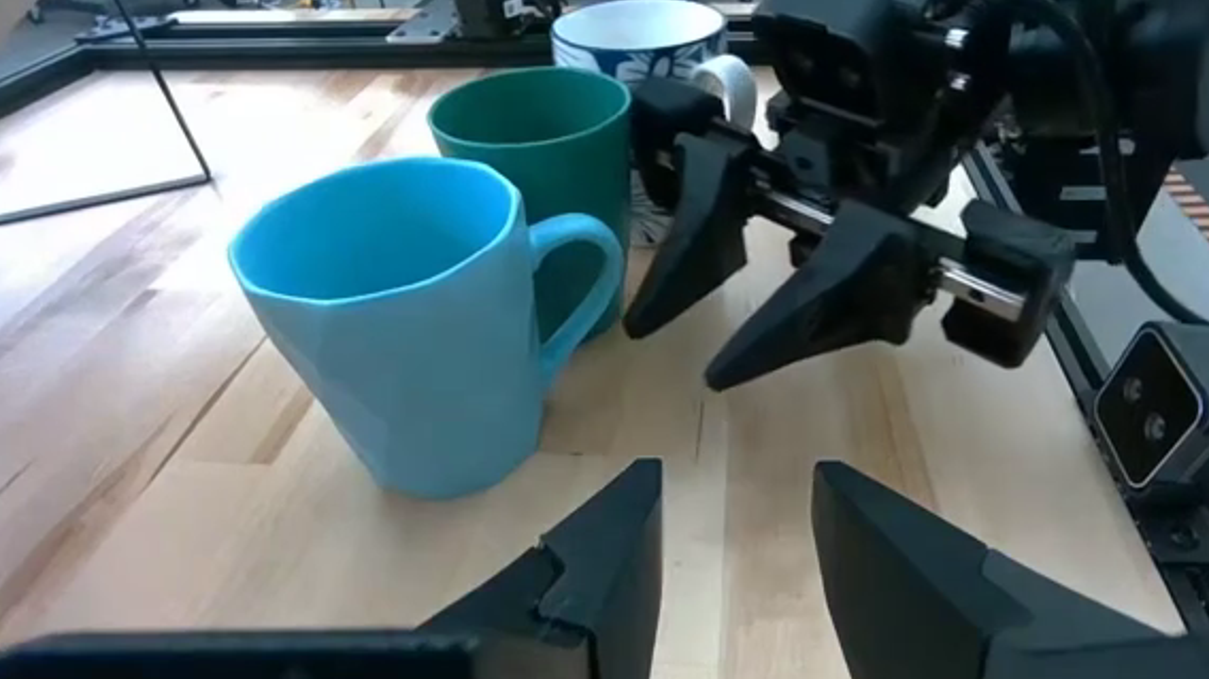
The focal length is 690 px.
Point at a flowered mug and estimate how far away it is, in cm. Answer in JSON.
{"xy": [635, 39], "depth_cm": 30.2}
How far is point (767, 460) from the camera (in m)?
0.265
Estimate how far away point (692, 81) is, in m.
0.311
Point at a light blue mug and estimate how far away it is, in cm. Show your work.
Position in the image: (384, 262)
Edges: (354, 168), (539, 417)
Apparent span = √((539 − 354)² + (417 − 168)²) = 310 px
Physical span ≈ 11.0 cm
Distance = focal length × physical span ÷ apparent span = 690 × 11.0 ÷ 310 = 24.5 cm
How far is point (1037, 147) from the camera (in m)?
0.599
